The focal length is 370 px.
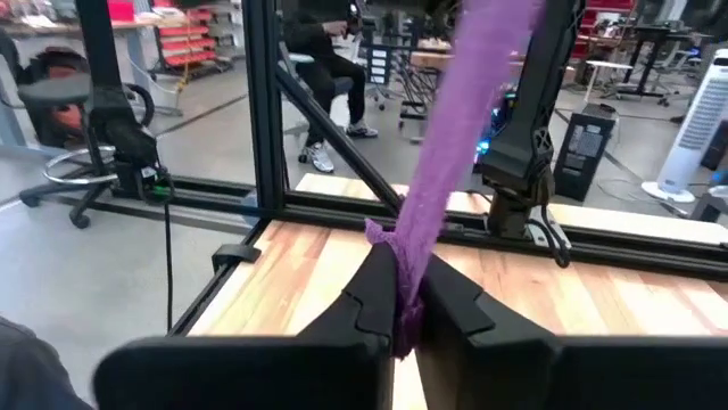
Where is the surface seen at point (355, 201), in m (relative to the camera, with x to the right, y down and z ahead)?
(-0.012, -0.002, 0.601)

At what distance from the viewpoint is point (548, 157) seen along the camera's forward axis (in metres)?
0.468

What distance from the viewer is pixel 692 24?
3694 mm

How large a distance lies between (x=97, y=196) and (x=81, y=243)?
30.6 cm

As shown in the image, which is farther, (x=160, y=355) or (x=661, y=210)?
(x=661, y=210)

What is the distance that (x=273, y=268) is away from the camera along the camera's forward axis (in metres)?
0.476

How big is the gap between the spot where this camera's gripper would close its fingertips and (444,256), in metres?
0.427

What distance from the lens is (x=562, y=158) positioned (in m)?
2.266

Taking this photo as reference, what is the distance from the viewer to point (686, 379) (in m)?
0.034

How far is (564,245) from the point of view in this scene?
508mm

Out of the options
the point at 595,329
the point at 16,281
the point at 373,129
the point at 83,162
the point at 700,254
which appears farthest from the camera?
the point at 373,129

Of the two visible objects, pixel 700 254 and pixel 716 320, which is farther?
pixel 700 254

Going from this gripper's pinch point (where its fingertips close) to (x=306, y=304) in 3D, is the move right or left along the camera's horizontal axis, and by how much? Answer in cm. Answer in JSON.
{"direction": "left", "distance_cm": 7.5}

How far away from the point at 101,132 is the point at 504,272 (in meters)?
0.625

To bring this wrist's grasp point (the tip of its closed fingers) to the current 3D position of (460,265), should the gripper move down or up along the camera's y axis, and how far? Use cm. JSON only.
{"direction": "down", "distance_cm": 6.9}

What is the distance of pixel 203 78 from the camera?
4541 millimetres

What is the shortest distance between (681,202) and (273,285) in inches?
110.10

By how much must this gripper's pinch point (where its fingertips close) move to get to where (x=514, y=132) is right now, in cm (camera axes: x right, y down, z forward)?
(18.4, -10.7, 36.1)

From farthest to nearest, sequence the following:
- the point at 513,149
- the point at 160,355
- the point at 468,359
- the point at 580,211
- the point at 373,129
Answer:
the point at 373,129, the point at 580,211, the point at 513,149, the point at 468,359, the point at 160,355

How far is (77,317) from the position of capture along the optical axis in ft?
4.124

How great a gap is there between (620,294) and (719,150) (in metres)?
3.116

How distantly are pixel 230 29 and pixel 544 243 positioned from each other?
5.342 meters

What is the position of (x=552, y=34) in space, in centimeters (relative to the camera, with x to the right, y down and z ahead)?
(21.5, -18.9, 41.3)

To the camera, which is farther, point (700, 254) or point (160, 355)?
point (700, 254)

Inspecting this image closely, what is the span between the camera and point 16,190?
74.84 inches

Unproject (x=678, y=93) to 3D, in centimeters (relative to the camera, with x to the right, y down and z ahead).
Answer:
(378.0, -129.1, 435.3)

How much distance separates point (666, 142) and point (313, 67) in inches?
130.63
